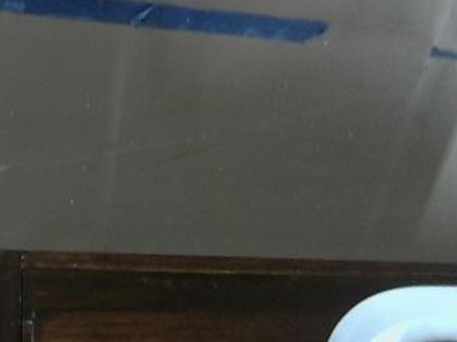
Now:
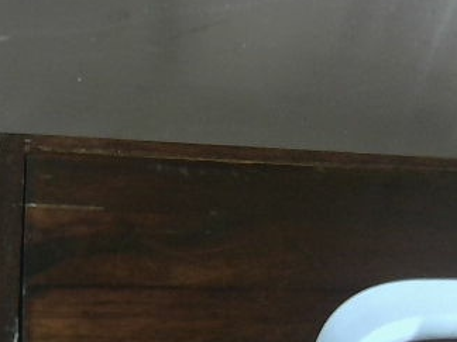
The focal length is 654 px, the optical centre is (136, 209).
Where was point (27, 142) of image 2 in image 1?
[23, 259]
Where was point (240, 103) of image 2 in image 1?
[218, 219]
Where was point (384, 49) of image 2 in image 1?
[346, 170]
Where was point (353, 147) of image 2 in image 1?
[323, 254]
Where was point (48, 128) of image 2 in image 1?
[43, 245]
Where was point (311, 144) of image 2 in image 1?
[284, 253]
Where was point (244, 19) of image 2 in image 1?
[219, 147]
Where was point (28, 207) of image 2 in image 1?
[26, 325]
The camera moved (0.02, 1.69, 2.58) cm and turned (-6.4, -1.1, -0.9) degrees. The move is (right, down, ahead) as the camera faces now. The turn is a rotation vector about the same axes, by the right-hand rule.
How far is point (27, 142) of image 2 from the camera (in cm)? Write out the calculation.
Same point in image 1: (23, 259)
Lens distortion: small
With the camera's turn undone = (23, 259) rotated by (6.4, 1.1, 0.9) degrees = (36, 184)
Disparity in y = 184 - 142 = 42 px
Pixels from centre = 184 - 209 = -25 px
Depth = (focal length · move down - pixels from centre · move ahead) / disparity = (654 · 1.69 - (-25) · 2.58) / 42 = (1105.26 - (-64.5)) / 42 = 1169.76 / 42 = 27.9 cm
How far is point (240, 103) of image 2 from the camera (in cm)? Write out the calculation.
Same point in image 1: (218, 219)
Lens distortion: small
With the camera's turn undone = (218, 219) rotated by (6.4, 1.1, 0.9) degrees = (232, 147)
Disparity in y = 147 - 103 = 44 px
Pixels from centre = 147 - 209 = -62 px
Depth = (focal length · move down - pixels from centre · move ahead) / disparity = (654 · 1.69 - (-62) · 2.58) / 44 = (1105.26 - (-159.96)) / 44 = 1265.22 / 44 = 28.8 cm
